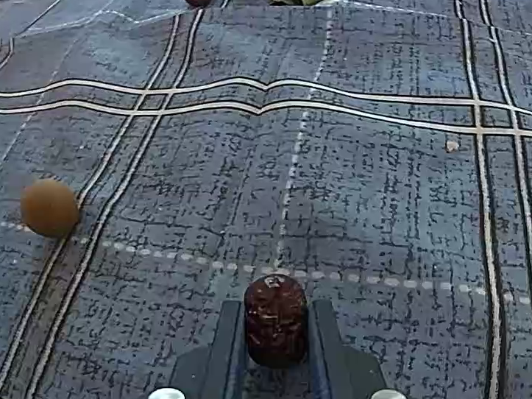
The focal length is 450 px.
- what is distance of the dark red wrinkled fruit to the camera
A: 2.4 inches B: 4.5 inches
- B
- How long does the dark red wrinkled fruit measure from end to end?
A: 1.0 inches B: 0.5 inches
- A
- What does the dark red wrinkled fruit measure across, in inches?
- 0.7 inches
